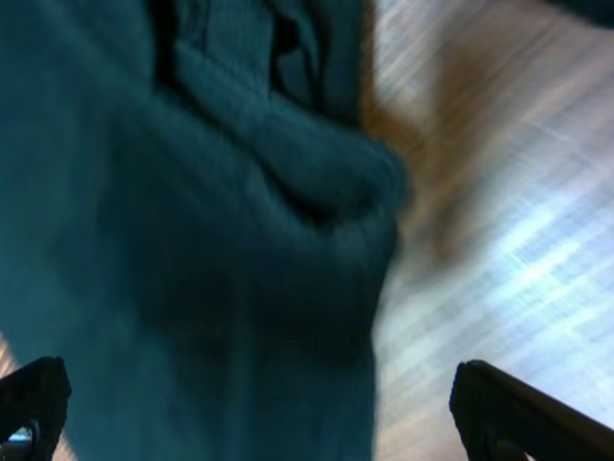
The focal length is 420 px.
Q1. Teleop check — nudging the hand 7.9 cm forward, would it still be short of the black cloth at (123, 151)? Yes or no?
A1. no

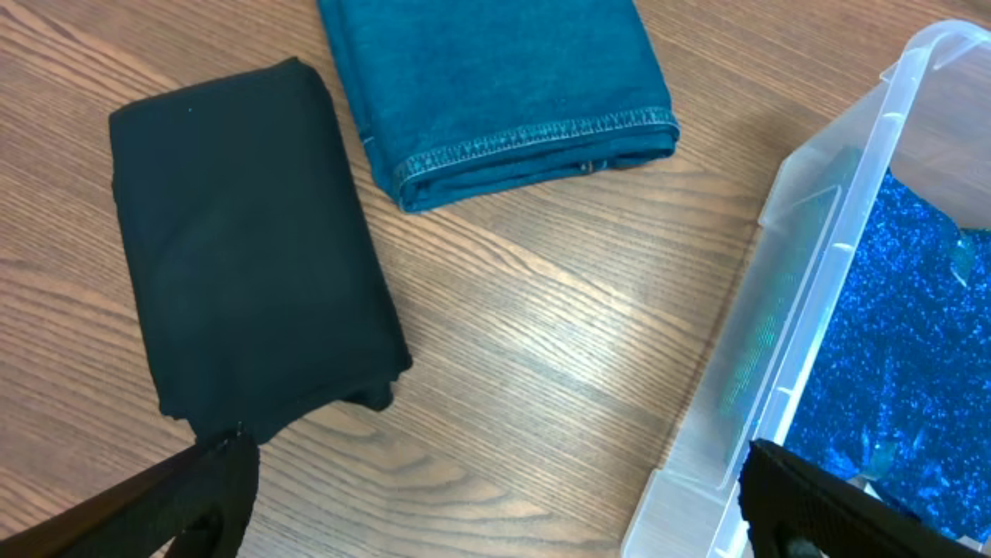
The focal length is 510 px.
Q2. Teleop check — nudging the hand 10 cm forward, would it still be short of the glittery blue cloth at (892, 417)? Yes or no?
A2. yes

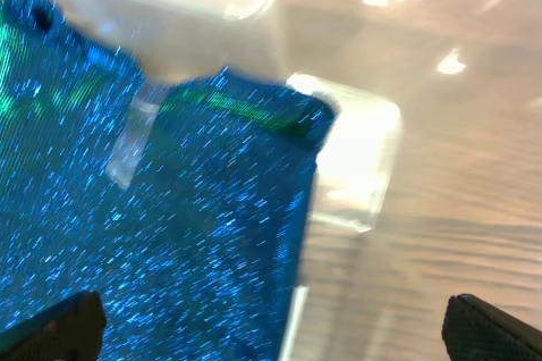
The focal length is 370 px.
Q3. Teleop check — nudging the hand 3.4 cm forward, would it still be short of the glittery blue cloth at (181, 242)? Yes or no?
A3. yes

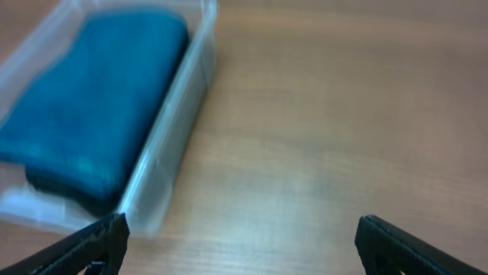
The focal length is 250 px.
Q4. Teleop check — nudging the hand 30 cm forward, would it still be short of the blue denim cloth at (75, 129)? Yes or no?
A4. no

